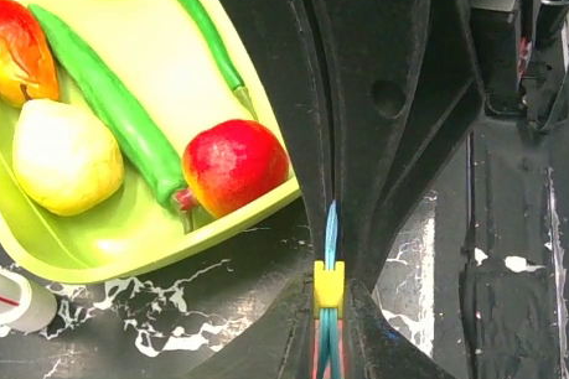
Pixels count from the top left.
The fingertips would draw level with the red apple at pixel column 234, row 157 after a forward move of 18 centimetres.
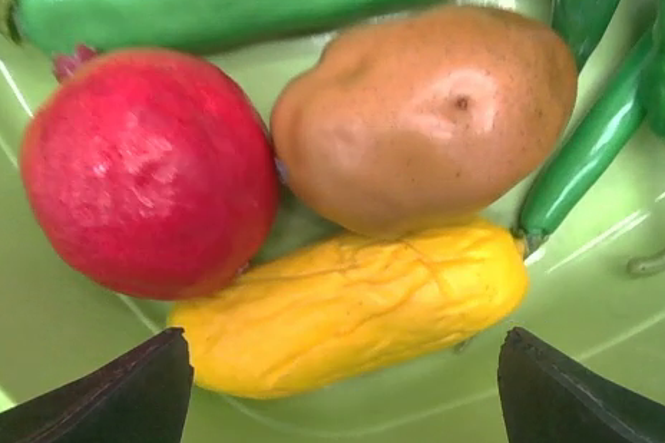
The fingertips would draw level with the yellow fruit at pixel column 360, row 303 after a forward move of 3 centimetres.
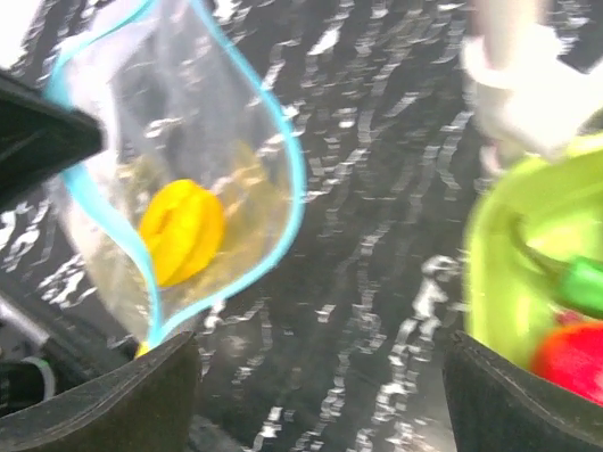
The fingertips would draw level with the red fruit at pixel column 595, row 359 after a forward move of 6 centimetres.
